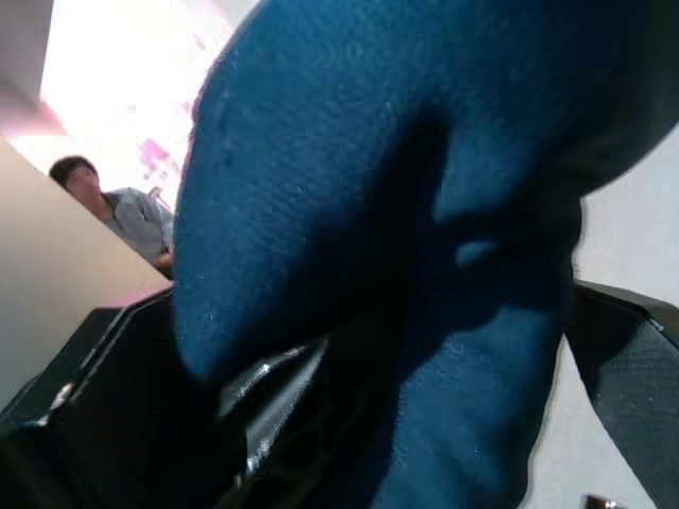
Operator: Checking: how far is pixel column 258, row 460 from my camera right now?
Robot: ~0.07 m.
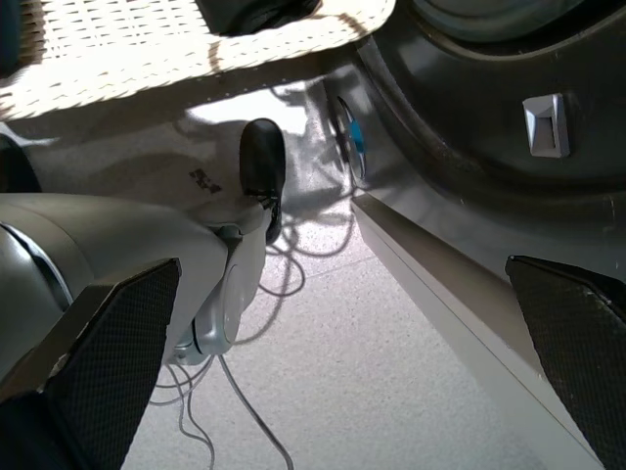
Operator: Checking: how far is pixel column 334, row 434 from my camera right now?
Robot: ~0.72 m.
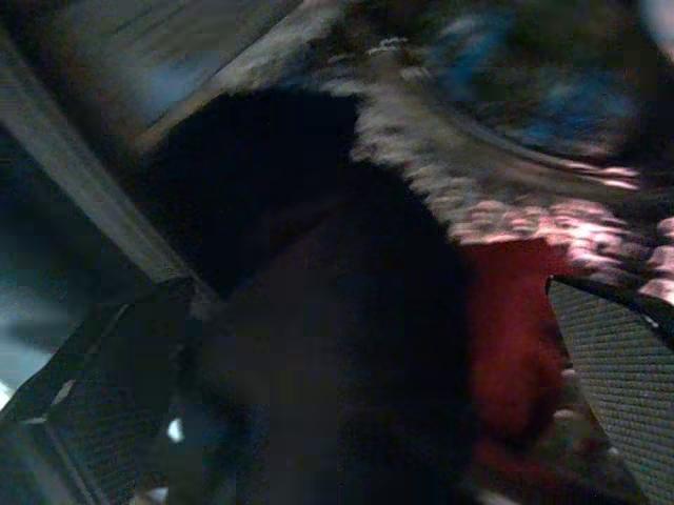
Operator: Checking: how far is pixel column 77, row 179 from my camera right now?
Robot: ~0.16 m.
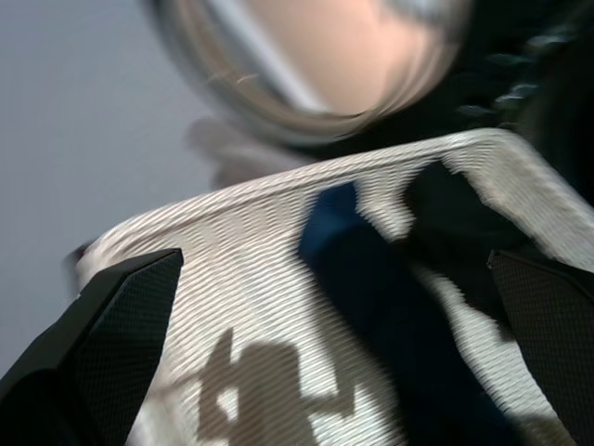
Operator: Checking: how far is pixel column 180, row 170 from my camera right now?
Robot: ~0.80 m.
